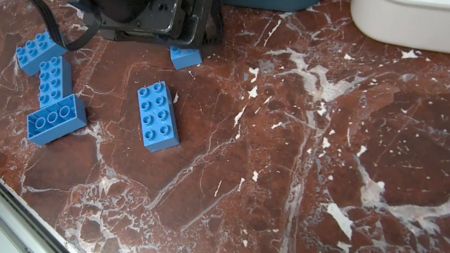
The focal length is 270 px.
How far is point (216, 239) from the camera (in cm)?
24.1
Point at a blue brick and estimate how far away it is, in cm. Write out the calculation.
Location: (155, 103)
Opposite edges: (152, 85), (162, 149)
Span in pixels = √((162 − 152)² + (149 − 85)²) = 65 px
Physical span ≈ 6.7 cm
Distance = focal length × physical span ÷ span in pixels = 270 × 6.7 ÷ 65 = 27.8 cm
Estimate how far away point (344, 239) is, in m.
0.216
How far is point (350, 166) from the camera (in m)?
0.232
